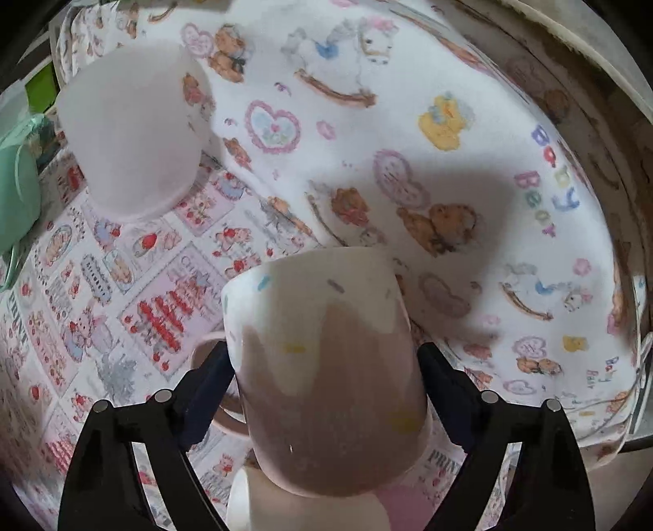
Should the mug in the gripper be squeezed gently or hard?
Gently
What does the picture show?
A black gripper is around a pink-and-white mug, with other cups nearby on fabric printed with teddy bears, hearts and other cute designs.
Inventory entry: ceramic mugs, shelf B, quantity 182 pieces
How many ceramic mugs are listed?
The entry lists 182 pieces.
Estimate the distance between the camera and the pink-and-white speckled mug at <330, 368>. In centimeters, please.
7.4
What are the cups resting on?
They are on white fabric covered in colorful, mostly pink and red, cartoon-style prints.
